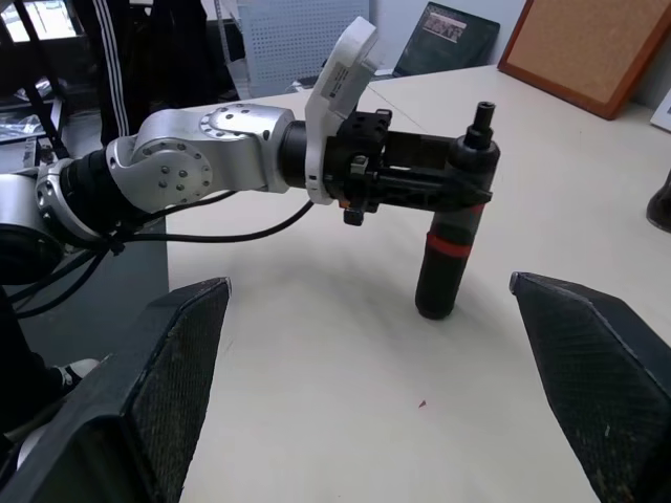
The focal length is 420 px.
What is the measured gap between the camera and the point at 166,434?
66 millimetres

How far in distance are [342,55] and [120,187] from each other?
0.180m

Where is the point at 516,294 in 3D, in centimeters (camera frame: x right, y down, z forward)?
(4.7, 1.1, 10.3)

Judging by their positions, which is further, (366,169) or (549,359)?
(366,169)

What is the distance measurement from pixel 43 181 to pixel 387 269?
277 mm

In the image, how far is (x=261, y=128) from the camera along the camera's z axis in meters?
0.268

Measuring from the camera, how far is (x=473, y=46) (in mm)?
975

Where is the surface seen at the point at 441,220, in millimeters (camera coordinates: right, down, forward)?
(75, -20, 277)

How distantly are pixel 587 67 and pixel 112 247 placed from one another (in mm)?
748

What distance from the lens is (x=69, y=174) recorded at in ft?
0.959

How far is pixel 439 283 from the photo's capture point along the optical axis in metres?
0.305

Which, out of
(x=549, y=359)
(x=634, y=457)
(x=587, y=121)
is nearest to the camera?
(x=634, y=457)

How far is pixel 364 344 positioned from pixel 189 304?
0.250m

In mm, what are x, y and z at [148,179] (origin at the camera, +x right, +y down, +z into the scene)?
(-125, -49, 282)

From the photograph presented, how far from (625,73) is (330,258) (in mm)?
574

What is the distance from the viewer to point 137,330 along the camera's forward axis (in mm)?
70

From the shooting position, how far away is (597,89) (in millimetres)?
655

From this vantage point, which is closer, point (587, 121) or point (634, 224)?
point (634, 224)

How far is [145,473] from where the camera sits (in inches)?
2.41

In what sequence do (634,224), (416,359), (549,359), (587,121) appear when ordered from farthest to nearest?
(587,121), (634,224), (416,359), (549,359)

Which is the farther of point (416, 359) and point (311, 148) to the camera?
point (416, 359)

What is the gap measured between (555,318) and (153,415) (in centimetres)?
7.8

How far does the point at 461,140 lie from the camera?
24.6 centimetres
